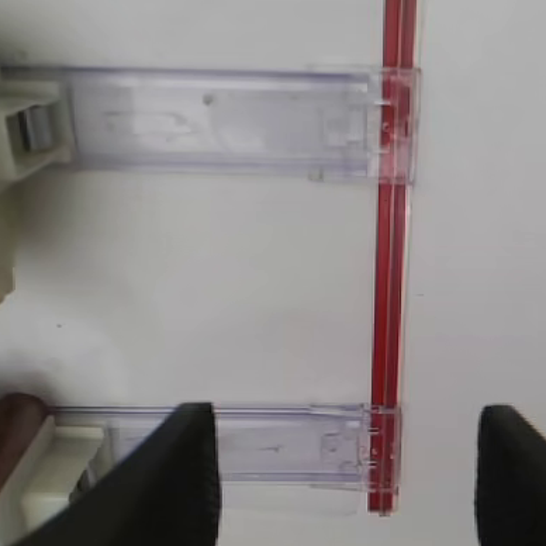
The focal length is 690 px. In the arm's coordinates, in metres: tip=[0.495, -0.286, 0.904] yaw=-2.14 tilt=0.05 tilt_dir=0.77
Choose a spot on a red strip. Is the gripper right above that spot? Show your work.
Red strip: at (390, 276)
Where the gripper would land: (365, 223)
Error right in the picture ≈ 0.009 m
Error up in the picture ≈ -0.020 m
Picture right, in the arm's axes = (cos(yaw), sin(yaw)) = (cos(-2.14), sin(-2.14)) = (-0.539, -0.842)
Picture up, in the arm's axes = (-sin(yaw), cos(yaw)) = (0.842, -0.539)
Move = error right · picture right + error up · picture up = 0.009 · (-0.539, -0.842) + (-0.020) · (0.842, -0.539) = (-0.022, 0.003) m
New position = tip + move = (0.495, -0.286) + (-0.022, 0.003) = (0.473, -0.283) m
Distance to move = √((-0.022)² + 0.003²) = 0.022 m
Lined up (within 0.02 m)? 0.022 ≥ 0.02, so no
